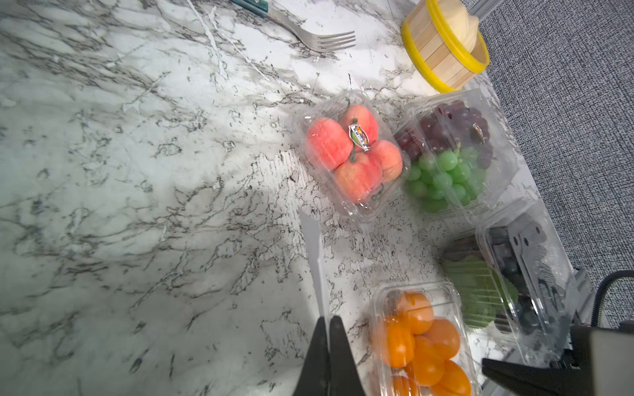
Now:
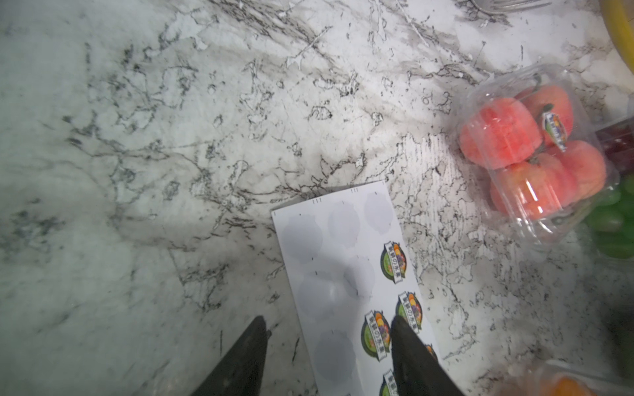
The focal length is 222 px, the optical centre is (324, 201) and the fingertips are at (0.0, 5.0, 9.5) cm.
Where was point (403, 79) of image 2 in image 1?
[249, 109]
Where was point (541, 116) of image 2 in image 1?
[348, 128]
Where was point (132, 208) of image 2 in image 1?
out of view
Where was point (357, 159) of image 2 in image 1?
[214, 183]
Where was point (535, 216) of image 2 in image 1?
[356, 199]
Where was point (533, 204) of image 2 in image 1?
[354, 191]
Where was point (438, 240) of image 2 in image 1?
[300, 233]
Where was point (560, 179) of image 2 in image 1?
[368, 169]
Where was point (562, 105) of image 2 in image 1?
[365, 118]
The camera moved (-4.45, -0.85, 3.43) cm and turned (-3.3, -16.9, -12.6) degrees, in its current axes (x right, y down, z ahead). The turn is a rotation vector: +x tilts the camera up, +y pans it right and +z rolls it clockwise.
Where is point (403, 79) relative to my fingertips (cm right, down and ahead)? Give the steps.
Same point in image 1: (249, 109)
Lens distortion: small
Corrected for the turn = (249, 109) rotated by (3.3, 16.9, 12.6) degrees = (338, 91)
Shift in x = 338 - 403 = -65 px
Pixels from centre = 338 - 324 = 14 px
Depth = (focal length * move right - pixels from centre * move ahead) / shift = (222 * (-4.45) - 14 * 3.43) / (-65) = (-987.9 - 48.02) / (-65) = -1035.92 / (-65) = 15.9 cm
Right of the camera ~ 5.7 cm
Down from the camera ~ -8.2 cm
Offset = (right, down, depth) - fingertips = (5.7, -8.2, 15.9) - (0.0, 5.0, 9.5) = (5.7, -13.2, 6.4) cm
Between the fingers? no
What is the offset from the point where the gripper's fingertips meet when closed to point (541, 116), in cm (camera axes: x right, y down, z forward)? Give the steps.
Same point in image 1: (348, 128)
Lens distortion: small
Corrected for the turn = (348, 128) rotated by (3.3, 16.9, 12.6) degrees = (439, 122)
Shift in x = 439 - 541 = -102 px
Pixels from centre = 439 - 324 = 115 px
Depth = (focal length * move right - pixels from centre * move ahead) / shift = (222 * (-4.45) - 115 * 3.43) / (-102) = (-987.9 - 394.45) / (-102) = -1382.35 / (-102) = 13.6 cm
Right of the camera ~ 13.4 cm
Down from the camera ~ -4.9 cm
Offset = (right, down, depth) - fingertips = (13.4, -4.9, 13.6) - (0.0, 5.0, 9.5) = (13.4, -9.9, 4.1) cm
Between the fingers? no
